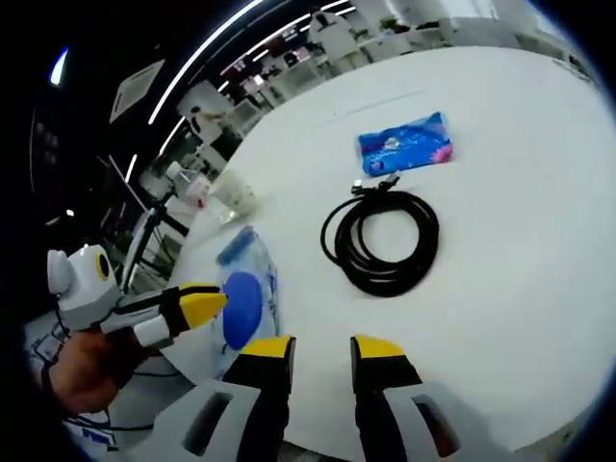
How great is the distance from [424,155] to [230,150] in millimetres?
3408

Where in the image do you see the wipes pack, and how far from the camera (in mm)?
(243, 294), 249 mm

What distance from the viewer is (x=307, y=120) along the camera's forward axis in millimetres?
512

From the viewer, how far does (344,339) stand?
0.539 feet

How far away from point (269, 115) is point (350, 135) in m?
0.786

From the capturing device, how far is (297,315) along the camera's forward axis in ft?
0.665

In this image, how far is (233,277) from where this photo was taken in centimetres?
27.8

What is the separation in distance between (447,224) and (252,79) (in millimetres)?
3613

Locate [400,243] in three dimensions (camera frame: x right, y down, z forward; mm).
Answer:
(79, 2, 184)

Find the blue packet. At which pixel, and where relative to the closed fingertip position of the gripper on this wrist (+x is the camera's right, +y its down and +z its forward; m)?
(406,144), offset (0.110, -0.186, 0.110)

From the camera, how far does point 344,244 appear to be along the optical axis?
0.206 m

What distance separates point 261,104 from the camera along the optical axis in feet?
8.064

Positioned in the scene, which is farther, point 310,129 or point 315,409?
point 310,129

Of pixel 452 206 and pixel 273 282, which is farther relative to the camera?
pixel 273 282

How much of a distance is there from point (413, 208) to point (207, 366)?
13.38 inches

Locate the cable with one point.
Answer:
(380,241)

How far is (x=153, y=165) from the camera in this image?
11.905 ft

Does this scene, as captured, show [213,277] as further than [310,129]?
No

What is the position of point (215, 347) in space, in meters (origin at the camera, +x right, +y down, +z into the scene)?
(-0.147, 0.154, 0.240)

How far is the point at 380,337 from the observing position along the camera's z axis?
0.490 feet
